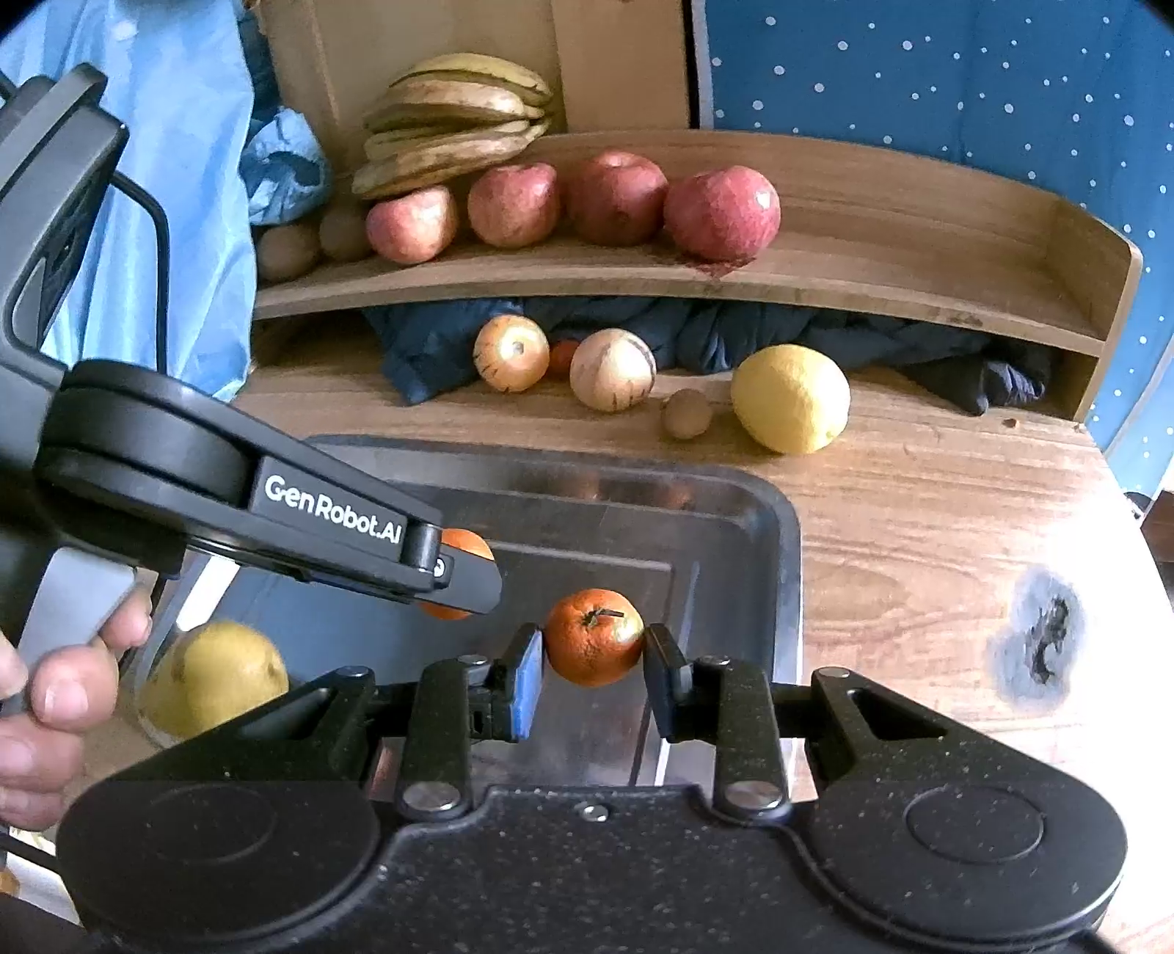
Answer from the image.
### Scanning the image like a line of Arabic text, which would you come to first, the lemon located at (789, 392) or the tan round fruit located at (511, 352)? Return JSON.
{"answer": "the lemon"}

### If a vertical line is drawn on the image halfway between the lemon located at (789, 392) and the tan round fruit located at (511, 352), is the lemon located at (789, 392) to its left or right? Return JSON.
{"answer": "right"}

